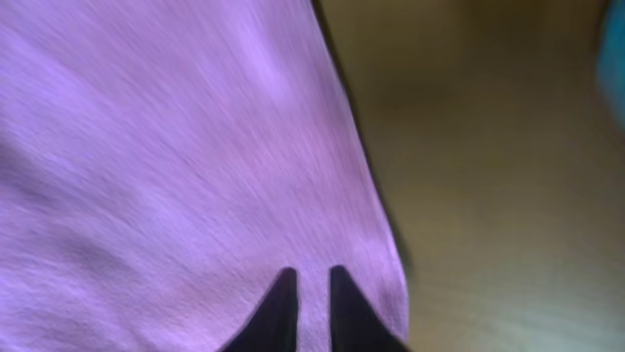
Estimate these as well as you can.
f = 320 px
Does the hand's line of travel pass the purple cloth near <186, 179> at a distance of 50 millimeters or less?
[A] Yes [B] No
B
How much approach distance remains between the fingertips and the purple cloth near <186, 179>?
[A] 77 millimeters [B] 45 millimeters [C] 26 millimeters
A
